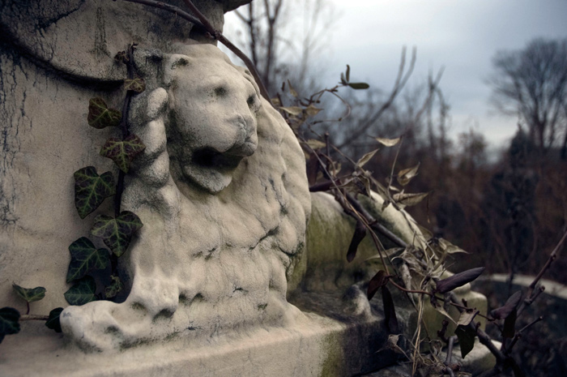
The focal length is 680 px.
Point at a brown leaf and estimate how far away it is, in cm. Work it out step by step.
Pixel: (458, 280)
Opposite edges: (436, 289), (483, 268)
Span in pixels = √((483 − 436)² + (289 − 268)²) = 51 px
Actual span ≈ 6.1 cm
Distance = focal length × actual span / span in pixels = 680 × 6.1 / 51 = 81.3 cm
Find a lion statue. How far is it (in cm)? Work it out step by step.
Pixel: (204, 207)
Opposite edges: (180, 334), (228, 59)
Span in pixels = √((228 − 180)² + (334 − 59)²) = 279 px
Actual span ≈ 30.6 cm
Distance = focal length × actual span / span in pixels = 680 × 30.6 / 279 = 74.6 cm
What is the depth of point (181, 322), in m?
0.687
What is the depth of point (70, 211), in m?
0.712
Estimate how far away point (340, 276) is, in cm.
99.1
